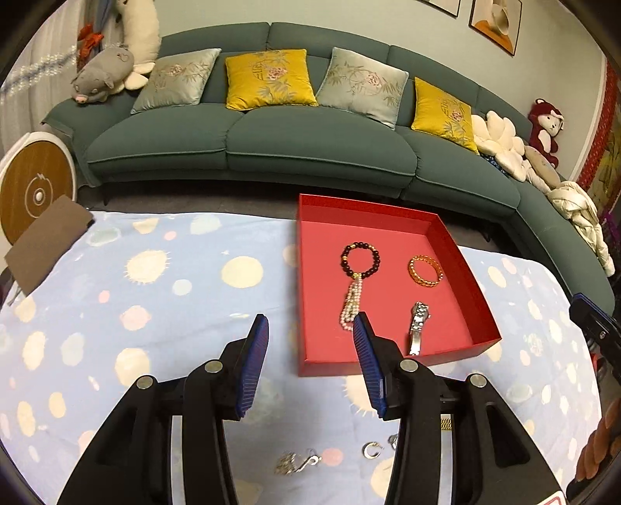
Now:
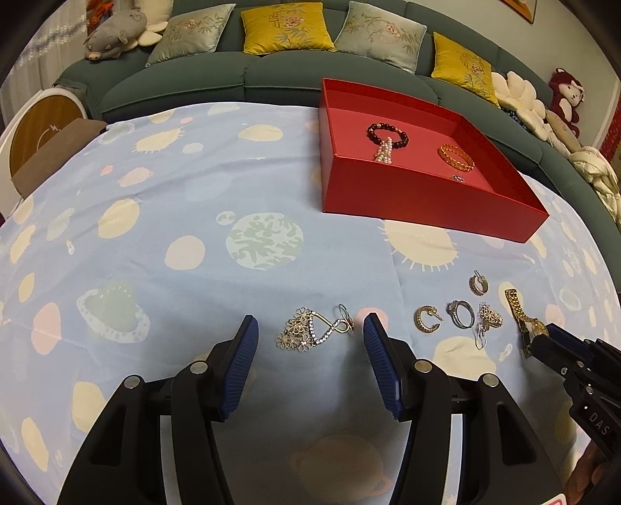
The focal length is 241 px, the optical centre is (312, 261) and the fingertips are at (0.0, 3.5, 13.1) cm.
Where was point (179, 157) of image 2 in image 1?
[170, 298]
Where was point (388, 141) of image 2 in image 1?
[358, 281]
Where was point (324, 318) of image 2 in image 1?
[301, 456]
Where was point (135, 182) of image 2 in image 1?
[136, 326]
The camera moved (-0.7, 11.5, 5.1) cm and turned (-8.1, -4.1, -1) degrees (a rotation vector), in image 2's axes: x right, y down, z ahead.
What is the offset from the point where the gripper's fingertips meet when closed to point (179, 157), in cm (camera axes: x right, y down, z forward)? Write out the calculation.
Match in image 1: (170, 298)
Lens distortion: too large to triangulate
Depth by eye: about 20.7 cm
Right of the camera: about -13.9 cm
Down from the camera: about -10.9 cm
From the fingertips = (right, down, depth) - fingertips = (-13.9, -10.9, 20.7) - (0.0, 3.5, 13.1) = (-13.9, -14.4, 7.6) cm
Would the fingertips close on that exact spot? no
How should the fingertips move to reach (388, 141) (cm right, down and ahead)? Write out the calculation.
Match in image 1: (358, 281)
Lens distortion: too large to triangulate
Depth by eye: about 22.2 cm
Right of the camera: about 8.1 cm
Down from the camera: about -12.5 cm
From the fingertips = (right, down, depth) - fingertips = (8.1, -12.5, 22.2) - (0.0, 3.5, 13.1) = (8.1, -16.0, 9.1) cm
Would the fingertips close on that exact spot? no
